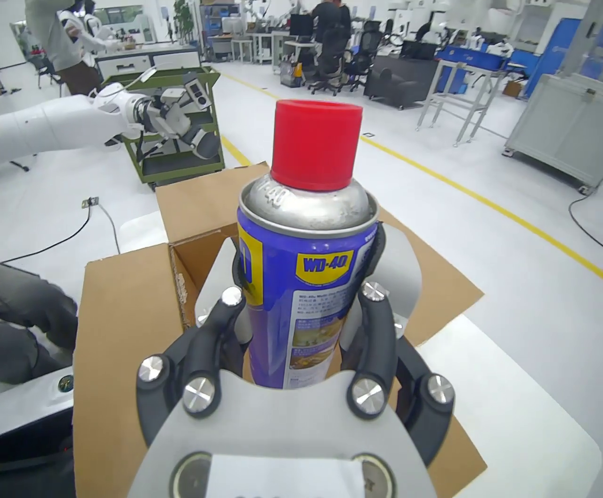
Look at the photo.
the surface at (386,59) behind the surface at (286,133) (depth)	3.105 m
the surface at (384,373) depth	0.061 m
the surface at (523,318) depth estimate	1.122 m
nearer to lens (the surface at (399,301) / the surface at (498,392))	the surface at (399,301)
